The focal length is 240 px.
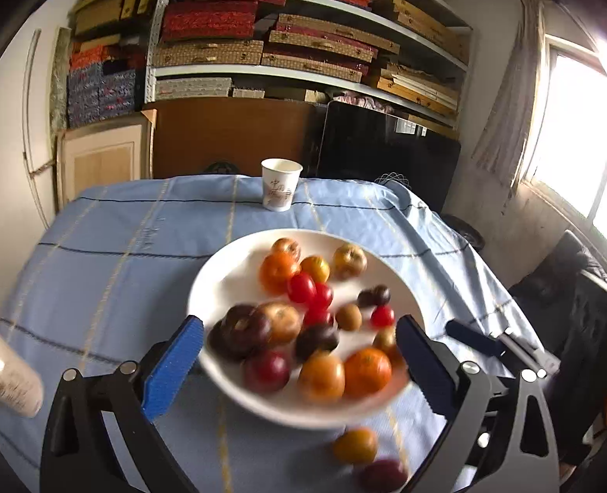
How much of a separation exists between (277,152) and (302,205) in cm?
81.4

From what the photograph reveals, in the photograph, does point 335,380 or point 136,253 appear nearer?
point 335,380

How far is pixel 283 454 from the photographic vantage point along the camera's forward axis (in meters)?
0.14

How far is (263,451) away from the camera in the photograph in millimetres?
141

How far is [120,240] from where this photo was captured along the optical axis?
29.8 centimetres

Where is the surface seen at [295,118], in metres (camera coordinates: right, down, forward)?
(-0.040, -0.651, 1.094)

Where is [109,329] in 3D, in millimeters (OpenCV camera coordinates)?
(-214, 90, 188)

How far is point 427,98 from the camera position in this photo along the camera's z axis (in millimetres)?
1110

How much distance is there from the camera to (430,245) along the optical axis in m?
0.45

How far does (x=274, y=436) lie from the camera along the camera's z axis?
0.505ft

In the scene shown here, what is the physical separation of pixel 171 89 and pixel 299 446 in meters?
1.38

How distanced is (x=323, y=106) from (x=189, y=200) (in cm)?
97.1

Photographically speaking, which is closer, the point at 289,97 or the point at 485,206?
the point at 289,97

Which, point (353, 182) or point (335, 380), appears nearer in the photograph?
point (335, 380)

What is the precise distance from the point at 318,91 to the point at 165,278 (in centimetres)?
129.9

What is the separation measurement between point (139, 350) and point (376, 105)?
153.0 centimetres

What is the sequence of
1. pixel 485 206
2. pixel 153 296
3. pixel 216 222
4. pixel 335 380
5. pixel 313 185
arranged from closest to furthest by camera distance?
pixel 335 380 < pixel 153 296 < pixel 216 222 < pixel 313 185 < pixel 485 206

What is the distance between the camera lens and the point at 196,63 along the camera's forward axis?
806 millimetres

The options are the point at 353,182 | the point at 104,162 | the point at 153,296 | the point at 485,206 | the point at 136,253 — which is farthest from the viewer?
the point at 485,206

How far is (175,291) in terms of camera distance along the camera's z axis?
0.26 m

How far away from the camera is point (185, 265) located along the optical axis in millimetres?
292

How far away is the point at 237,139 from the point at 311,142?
0.39 meters

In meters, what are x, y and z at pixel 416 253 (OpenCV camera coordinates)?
(0.211, 0.012, 0.414)
